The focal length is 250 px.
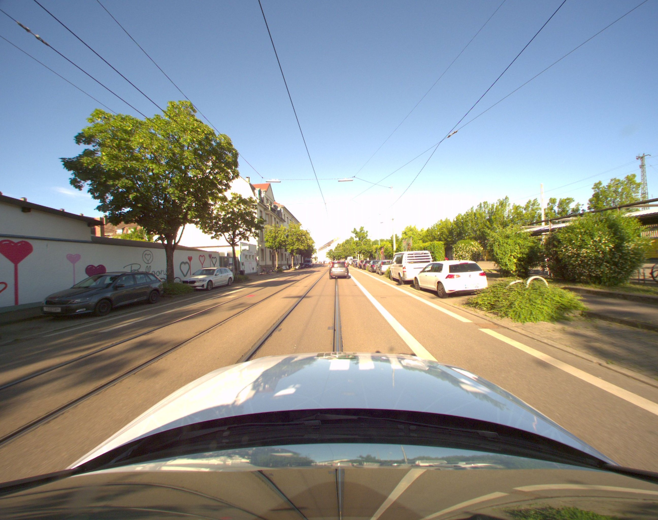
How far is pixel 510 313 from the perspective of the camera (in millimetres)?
6178

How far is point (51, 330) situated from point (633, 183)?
3972 cm

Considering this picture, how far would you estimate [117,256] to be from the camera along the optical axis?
44.7ft

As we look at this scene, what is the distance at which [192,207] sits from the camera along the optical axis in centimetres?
1350

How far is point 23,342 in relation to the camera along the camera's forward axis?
585 cm

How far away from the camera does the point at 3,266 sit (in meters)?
8.92

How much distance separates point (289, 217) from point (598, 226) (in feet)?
204

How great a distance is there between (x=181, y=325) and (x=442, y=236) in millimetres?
55189

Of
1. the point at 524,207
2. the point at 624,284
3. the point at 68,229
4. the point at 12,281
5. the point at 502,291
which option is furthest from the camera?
the point at 524,207

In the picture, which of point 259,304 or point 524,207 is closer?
point 259,304

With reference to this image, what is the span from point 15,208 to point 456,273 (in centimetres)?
1729

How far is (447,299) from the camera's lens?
9.38 metres

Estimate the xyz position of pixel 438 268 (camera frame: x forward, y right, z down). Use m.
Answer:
(10.42, 4.44, 0.42)

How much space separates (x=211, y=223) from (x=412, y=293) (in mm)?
16920

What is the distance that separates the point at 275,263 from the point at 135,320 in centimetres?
3992

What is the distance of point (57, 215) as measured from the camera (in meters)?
10.9

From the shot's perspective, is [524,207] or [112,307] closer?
[112,307]

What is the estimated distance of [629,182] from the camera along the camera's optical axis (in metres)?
22.4

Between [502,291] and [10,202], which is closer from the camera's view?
[502,291]

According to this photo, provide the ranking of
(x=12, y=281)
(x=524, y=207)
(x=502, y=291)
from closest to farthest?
(x=502, y=291), (x=12, y=281), (x=524, y=207)

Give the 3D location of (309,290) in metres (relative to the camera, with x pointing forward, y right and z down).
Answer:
(13.22, -1.30, 1.67)

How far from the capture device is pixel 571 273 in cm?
934

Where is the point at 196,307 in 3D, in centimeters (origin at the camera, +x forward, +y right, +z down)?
(915, -511, 181)
